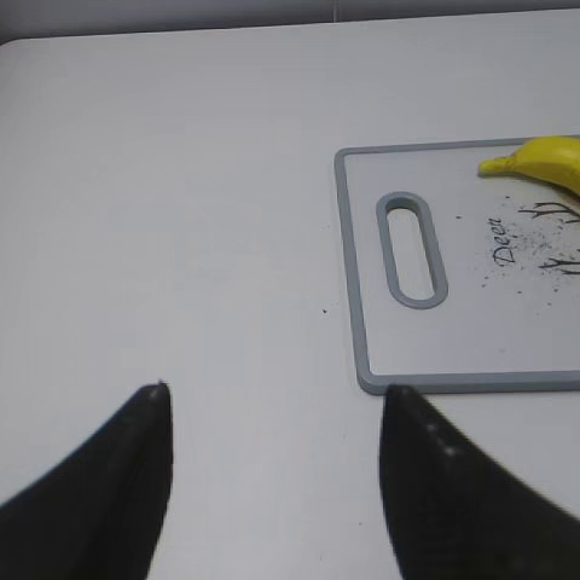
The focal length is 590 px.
gripper tip distance to the grey handle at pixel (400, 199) - 376 mm
the plastic banana depth along approach from the jaw tips - 341 mm
the plastic banana horizontal offset from tool tip - right by 223 mm
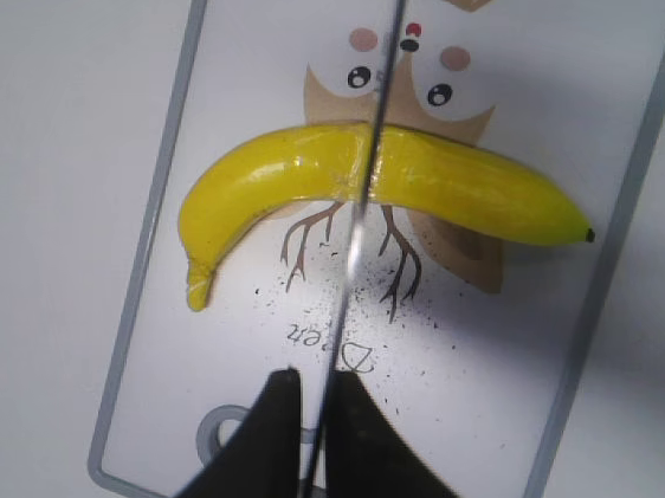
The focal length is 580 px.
gripper tip distance to the plastic banana - 154 mm
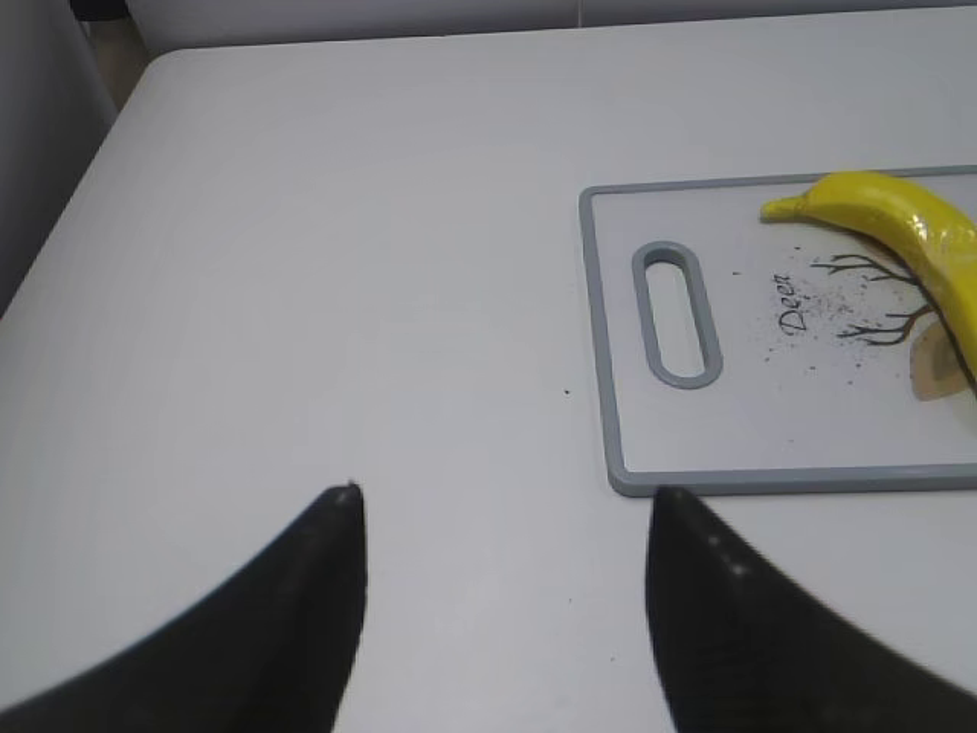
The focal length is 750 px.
gripper tip distance to the plastic banana - 398 mm
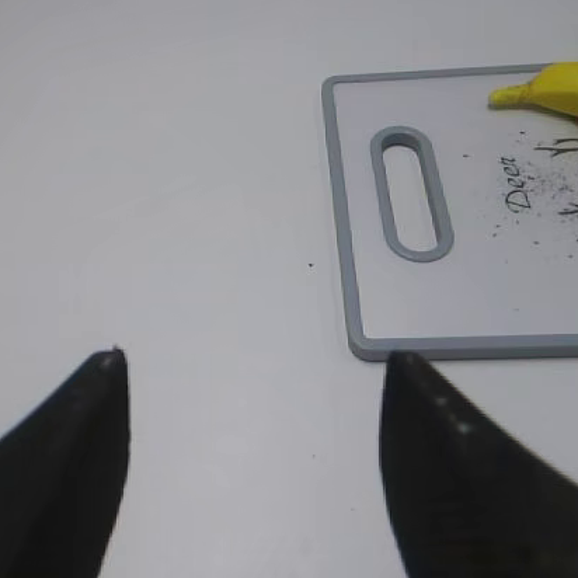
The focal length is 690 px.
gripper tip distance to the cutting board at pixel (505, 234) - 331 mm
